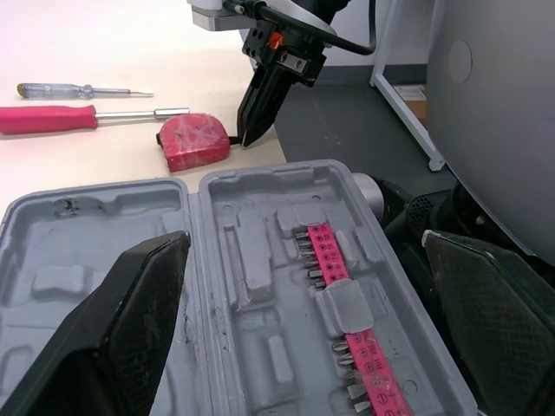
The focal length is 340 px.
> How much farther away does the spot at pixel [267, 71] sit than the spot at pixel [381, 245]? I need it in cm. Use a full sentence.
The front-to-back separation from the spot at pixel [381, 245] back to the spot at pixel [267, 71] is 5 cm.
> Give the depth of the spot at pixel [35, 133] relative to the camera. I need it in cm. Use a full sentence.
The estimated depth of the spot at pixel [35, 133] from the camera is 32 cm.
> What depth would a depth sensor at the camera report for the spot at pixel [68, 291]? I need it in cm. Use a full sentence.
The picture puts the spot at pixel [68, 291] at a depth of 19 cm.
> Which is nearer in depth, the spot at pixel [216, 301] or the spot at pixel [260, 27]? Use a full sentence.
Looking at the spot at pixel [216, 301] and the spot at pixel [260, 27], the camera sits closer to the spot at pixel [216, 301].
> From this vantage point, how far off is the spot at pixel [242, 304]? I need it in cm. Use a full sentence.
Looking through the camera, the spot at pixel [242, 304] is about 21 cm away.
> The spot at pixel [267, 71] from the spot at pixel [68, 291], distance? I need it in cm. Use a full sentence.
A straight line from the spot at pixel [267, 71] to the spot at pixel [68, 291] would be 21 cm long.
